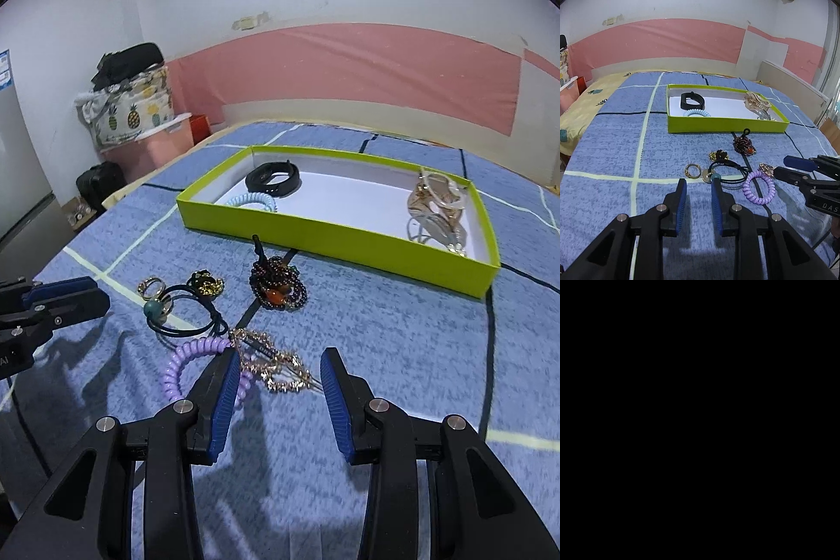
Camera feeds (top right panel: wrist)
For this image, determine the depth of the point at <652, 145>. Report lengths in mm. It's 194mm away.
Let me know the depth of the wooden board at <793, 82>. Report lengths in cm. Roughly 88.4cm from the viewpoint.
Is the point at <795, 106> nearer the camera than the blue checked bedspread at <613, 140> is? no
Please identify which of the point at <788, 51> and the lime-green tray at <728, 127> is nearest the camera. The closer one is the lime-green tray at <728, 127>.
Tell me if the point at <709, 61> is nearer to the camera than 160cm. yes
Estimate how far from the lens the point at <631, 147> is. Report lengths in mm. About 184mm from the camera.
